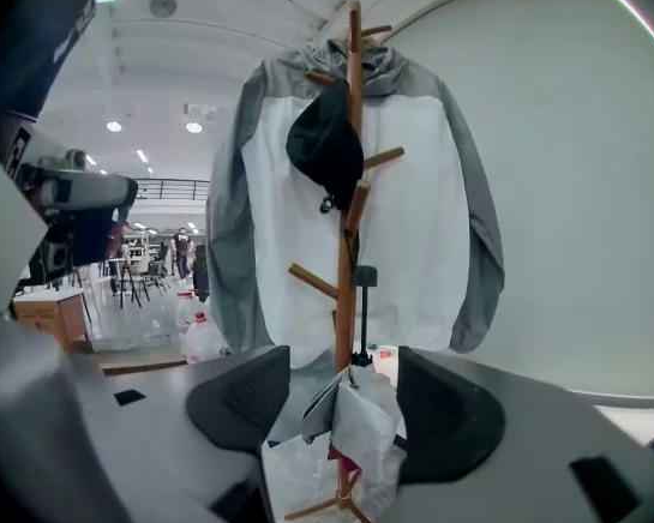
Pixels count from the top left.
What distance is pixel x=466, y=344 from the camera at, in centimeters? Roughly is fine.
32
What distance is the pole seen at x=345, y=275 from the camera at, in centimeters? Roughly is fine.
29
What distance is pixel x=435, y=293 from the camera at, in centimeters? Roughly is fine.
30
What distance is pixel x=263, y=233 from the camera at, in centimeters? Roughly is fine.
28
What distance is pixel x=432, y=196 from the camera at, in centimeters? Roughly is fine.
29
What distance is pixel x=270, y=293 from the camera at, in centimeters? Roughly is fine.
30
